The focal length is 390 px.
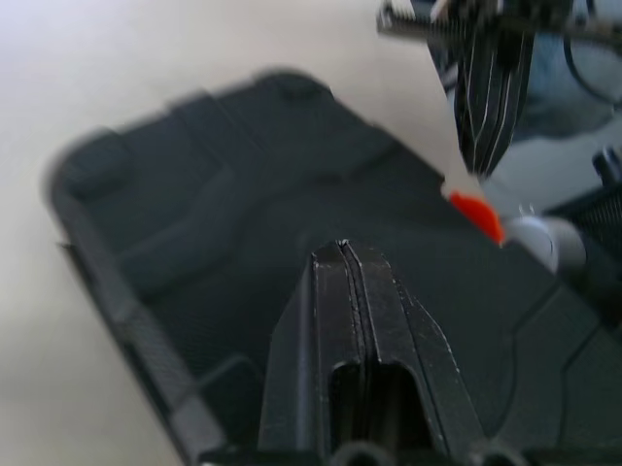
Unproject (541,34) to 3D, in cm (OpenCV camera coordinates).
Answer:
(11.1, -9.7, 18.2)

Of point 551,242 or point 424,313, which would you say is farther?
point 551,242

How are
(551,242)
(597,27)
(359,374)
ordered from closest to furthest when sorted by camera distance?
(359,374)
(597,27)
(551,242)

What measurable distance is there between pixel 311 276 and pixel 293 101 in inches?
6.23

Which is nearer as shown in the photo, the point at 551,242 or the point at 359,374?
the point at 359,374

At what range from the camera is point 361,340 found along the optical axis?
6.1 cm

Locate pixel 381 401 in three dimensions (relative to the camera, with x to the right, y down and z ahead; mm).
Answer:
(11, 26, 61)

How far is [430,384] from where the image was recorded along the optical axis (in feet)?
0.186

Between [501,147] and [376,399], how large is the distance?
0.168m

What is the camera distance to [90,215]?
0.141 m

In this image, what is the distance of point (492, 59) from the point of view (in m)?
0.186

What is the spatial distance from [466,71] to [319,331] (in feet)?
0.595

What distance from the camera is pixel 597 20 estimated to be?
179 mm

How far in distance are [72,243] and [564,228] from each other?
0.414 meters

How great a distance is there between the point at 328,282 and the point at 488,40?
177 millimetres

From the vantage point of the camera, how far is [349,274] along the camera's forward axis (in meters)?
0.074

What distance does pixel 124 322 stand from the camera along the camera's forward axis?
0.119 m

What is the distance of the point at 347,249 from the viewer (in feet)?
0.271

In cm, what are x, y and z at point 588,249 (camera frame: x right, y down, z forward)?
(28.2, 1.4, 38.4)

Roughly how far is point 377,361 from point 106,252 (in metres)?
0.110

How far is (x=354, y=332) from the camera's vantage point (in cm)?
6.2

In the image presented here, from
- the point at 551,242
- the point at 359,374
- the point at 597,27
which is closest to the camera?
the point at 359,374
